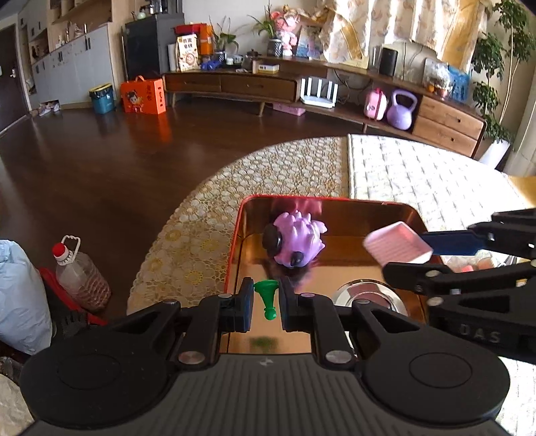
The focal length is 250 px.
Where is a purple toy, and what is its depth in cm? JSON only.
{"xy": [293, 241], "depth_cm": 21.3}
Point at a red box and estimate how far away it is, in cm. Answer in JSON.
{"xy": [142, 96], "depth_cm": 176.7}
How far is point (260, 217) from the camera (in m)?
0.25
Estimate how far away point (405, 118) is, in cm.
134.6
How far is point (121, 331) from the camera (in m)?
0.07
